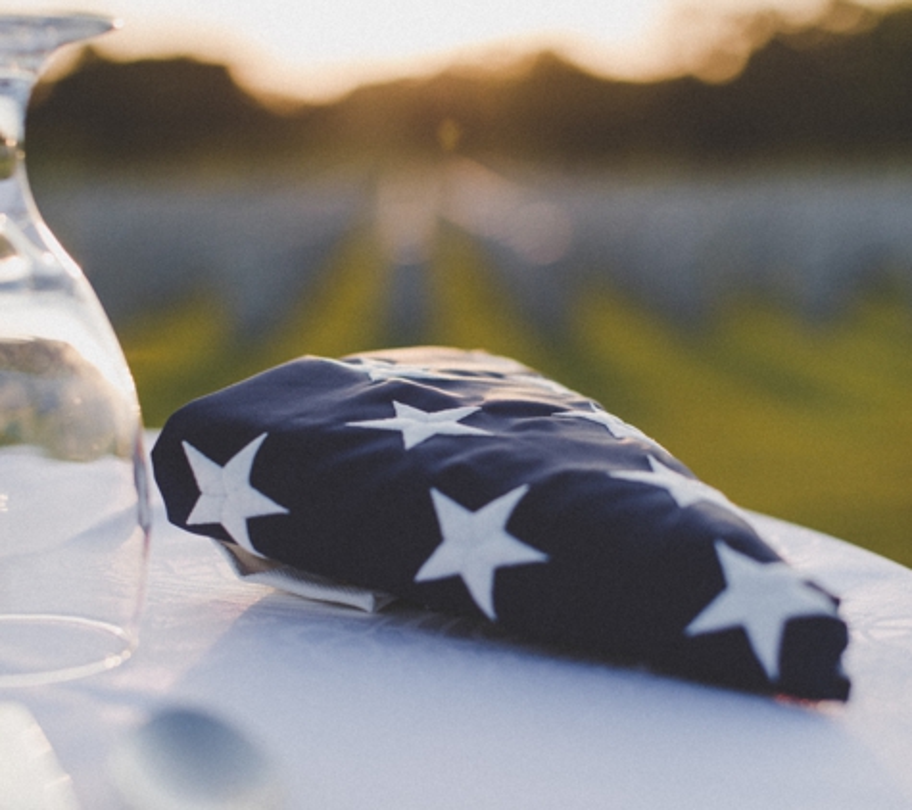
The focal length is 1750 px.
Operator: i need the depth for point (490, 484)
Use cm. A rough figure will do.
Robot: 67cm
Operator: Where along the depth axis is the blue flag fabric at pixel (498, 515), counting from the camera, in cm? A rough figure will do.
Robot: 66cm
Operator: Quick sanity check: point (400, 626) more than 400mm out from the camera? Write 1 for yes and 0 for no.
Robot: 1
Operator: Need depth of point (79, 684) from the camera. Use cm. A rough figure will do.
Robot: 64cm
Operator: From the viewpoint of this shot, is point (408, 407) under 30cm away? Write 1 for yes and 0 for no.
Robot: 0
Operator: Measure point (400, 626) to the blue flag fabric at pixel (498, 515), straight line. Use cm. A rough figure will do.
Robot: 7cm
